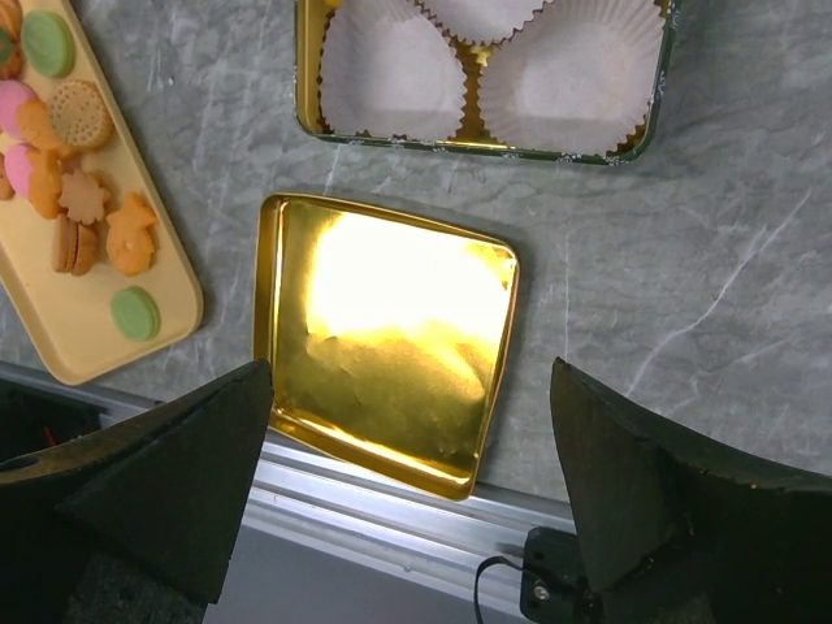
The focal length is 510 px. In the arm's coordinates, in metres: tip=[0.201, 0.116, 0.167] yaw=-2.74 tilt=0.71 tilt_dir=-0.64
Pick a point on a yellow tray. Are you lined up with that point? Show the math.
Yellow tray: at (385, 308)
Going straight down, the gripper lands at: (530, 270)
Gap right in the image ≈ -0.091 m
Gap up in the image ≈ -0.031 m
Image right, in the arm's axes = (cos(yaw), sin(yaw)) = (cos(-2.74), sin(-2.74)) = (-0.920, -0.391)
Image up, in the arm's axes = (-sin(yaw), cos(yaw)) = (0.391, -0.920)
Move = gap right × image right + gap up × image up = -0.091 × (-0.920, -0.391) + (-0.031) × (0.391, -0.920) = (0.072, 0.064) m
Goal = tip + move = (0.201, 0.116) + (0.072, 0.064) = (0.273, 0.180) m
Distance to move = √(0.072² + 0.064²) = 0.096 m
Lined up (within 0.02 m)? 0.096 ≥ 0.02, so no
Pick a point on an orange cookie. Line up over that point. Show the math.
Orange cookie: at (44, 181)
Going straight down, the gripper lands at: (530, 270)
Gap right in the image ≈ -0.372 m
Gap up in the image ≈ 0.048 m
Image right, in the arm's axes = (cos(yaw), sin(yaw)) = (cos(-2.74), sin(-2.74)) = (-0.920, -0.391)
Image up, in the arm's axes = (-sin(yaw), cos(yaw)) = (0.391, -0.920)
Move = gap right × image right + gap up × image up = -0.372 × (-0.920, -0.391) + 0.048 × (0.391, -0.920) = (0.361, 0.101) m
Goal = tip + move = (0.201, 0.116) + (0.361, 0.101) = (0.562, 0.217) m
Distance to move = √(0.361² + 0.101²) = 0.375 m
Lined up before the move (within 0.02 m)? 0.375 ≥ 0.02, so no
